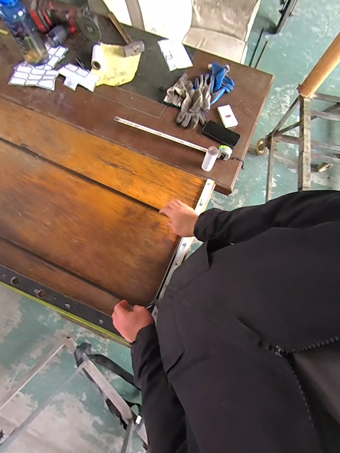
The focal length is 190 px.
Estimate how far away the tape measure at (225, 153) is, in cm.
77.4
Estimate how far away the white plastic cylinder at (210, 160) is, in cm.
73.9
